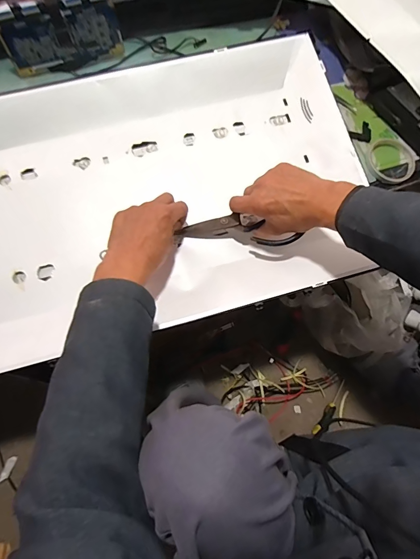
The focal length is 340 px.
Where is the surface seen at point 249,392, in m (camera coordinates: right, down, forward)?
(0.083, 0.238, 0.732)

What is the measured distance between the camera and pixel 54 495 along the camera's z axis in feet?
0.821

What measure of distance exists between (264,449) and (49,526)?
17.1cm

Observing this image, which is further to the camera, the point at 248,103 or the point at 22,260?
the point at 248,103

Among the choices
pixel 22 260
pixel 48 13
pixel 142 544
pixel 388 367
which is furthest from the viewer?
pixel 388 367

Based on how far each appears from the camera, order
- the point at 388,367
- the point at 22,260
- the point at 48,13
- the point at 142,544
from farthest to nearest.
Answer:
the point at 388,367, the point at 48,13, the point at 22,260, the point at 142,544

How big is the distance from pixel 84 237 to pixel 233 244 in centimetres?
22.4

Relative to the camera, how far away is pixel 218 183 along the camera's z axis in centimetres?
53.8

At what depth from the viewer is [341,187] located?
414 millimetres

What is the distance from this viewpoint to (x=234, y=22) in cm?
67.6

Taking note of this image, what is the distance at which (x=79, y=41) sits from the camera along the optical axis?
0.596m

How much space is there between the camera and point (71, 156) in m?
0.531

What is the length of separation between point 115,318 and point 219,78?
0.432 m

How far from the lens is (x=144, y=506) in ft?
0.945

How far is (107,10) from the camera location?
0.569 m

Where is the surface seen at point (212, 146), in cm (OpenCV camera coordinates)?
(0.5, -21.5, 54.7)

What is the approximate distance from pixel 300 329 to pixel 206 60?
0.575 meters

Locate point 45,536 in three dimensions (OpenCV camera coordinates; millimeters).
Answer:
(-113, 177, 242)

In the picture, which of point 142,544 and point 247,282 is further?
point 247,282

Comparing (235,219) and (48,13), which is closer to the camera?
(235,219)

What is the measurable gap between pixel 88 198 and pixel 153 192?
10.1 centimetres

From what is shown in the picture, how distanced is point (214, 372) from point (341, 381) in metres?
0.277

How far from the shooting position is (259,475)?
271 mm
